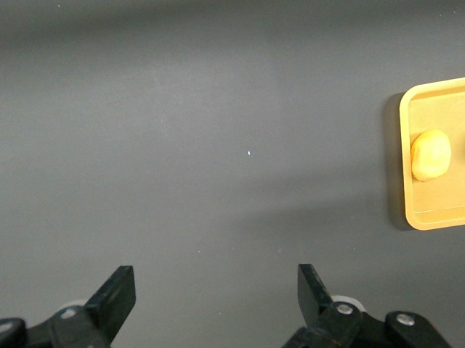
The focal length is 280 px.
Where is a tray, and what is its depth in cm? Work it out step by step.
Location: (430, 105)
Endpoints: (432, 83), (432, 228)
Size in the image = 228 - 83 = 145 px
Physical size ≈ 26.3 cm
Depth = focal length × physical size / size in the image = 280 × 26.3 / 145 = 50.8 cm
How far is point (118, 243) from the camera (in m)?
0.556
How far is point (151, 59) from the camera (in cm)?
49.7
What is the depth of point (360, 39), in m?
0.487
